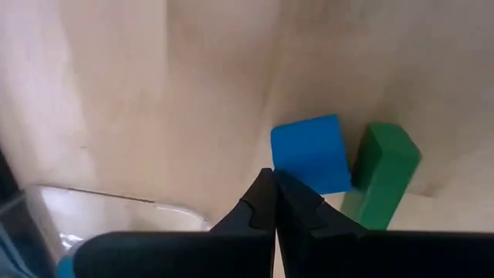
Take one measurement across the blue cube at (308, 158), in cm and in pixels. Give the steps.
True span ≈ 2.9 cm
Endpoints: (275, 165), (345, 151)
Apparent span = √((345 - 275)² + (165 - 151)²) = 71 px
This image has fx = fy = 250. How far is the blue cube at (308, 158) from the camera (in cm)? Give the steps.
Depth = focal length · true span / apparent span = 250 · 2.9 / 71 = 10.2 cm
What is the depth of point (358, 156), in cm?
11.5
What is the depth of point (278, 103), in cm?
11.1
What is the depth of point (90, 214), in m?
0.176
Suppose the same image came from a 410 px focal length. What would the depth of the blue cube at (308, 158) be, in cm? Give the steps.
Depth = focal length · true span / apparent span = 410 · 2.9 / 71 = 16.7 cm
